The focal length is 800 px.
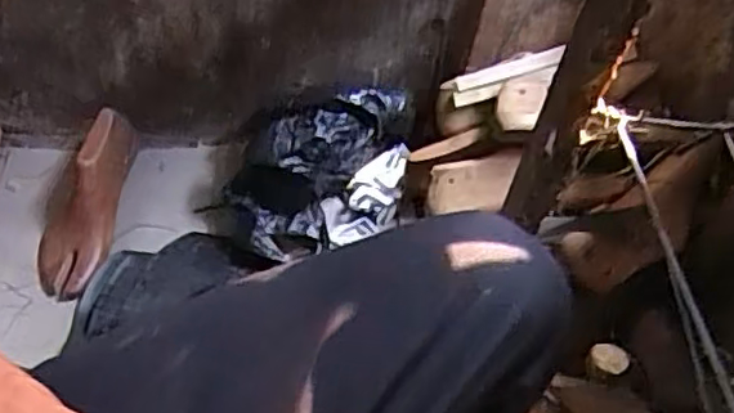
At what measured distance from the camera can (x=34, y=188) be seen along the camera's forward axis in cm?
93.3

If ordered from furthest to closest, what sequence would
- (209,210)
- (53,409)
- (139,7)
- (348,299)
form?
(209,210) > (139,7) > (348,299) > (53,409)

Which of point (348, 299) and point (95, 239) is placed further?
point (95, 239)

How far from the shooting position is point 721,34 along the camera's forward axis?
0.875 m

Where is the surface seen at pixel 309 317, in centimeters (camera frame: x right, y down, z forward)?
(-3.0, 5.7, 41.2)

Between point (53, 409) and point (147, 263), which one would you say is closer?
point (53, 409)

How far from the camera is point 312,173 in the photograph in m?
0.908

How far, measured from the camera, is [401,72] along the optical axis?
0.942 m

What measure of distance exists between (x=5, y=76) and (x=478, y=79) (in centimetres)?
54.1

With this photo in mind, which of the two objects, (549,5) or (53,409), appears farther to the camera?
(549,5)

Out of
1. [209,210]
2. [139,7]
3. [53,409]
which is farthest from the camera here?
[209,210]

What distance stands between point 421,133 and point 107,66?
371 mm

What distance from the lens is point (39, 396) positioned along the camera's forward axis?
318 mm

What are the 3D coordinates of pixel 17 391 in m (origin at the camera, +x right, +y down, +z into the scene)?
(-0.144, 0.076, 0.318)

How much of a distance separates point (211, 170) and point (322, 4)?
23.9 centimetres

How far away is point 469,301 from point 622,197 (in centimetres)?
51.2

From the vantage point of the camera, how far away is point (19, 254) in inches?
35.57

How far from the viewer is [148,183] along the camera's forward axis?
951 mm

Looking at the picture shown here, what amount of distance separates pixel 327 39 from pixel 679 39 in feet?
1.261

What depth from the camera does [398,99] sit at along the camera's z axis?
0.931 meters

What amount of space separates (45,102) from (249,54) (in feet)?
0.852

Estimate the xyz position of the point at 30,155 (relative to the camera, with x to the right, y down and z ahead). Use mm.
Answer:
(-411, -63, 956)

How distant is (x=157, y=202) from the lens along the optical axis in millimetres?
946
